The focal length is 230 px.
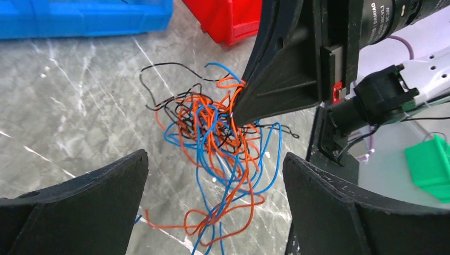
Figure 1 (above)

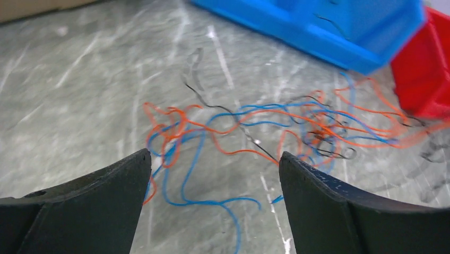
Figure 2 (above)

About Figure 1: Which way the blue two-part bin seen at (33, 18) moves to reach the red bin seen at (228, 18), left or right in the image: right.
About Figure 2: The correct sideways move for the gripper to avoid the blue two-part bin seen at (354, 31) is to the left.
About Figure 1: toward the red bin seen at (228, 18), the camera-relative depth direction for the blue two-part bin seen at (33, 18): farther
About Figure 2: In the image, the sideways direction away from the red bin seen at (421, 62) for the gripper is left.
